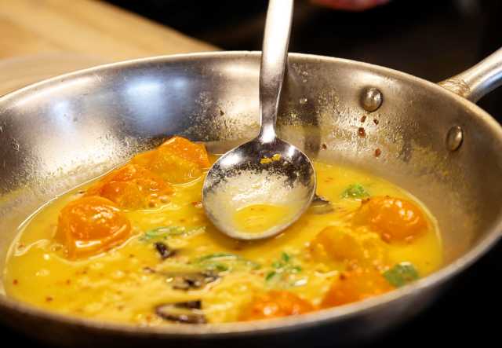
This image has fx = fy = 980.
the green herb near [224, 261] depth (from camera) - 44.3 centimeters
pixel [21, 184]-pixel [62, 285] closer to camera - pixel [62, 285]
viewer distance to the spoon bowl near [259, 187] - 49.6 centimeters
